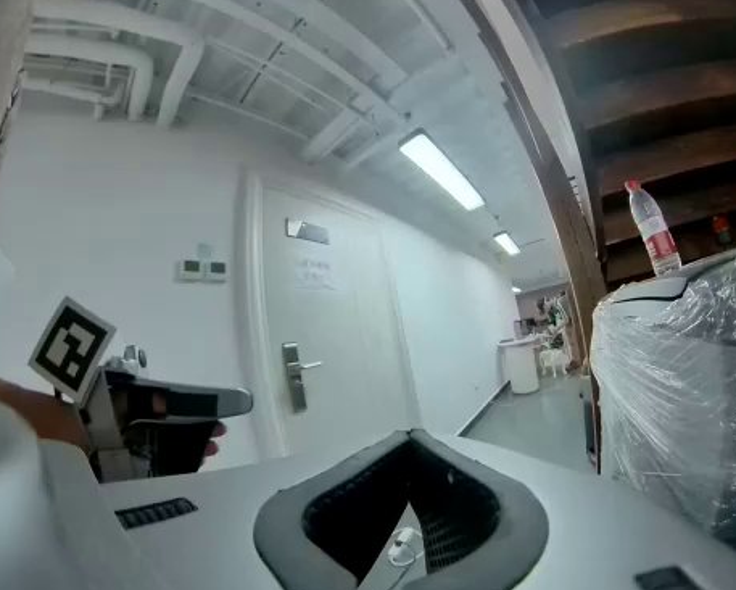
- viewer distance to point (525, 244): 3.71 m
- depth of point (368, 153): 1.53 m
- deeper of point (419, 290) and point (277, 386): Point (419, 290)
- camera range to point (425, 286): 2.18 m
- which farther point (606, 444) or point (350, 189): Point (350, 189)
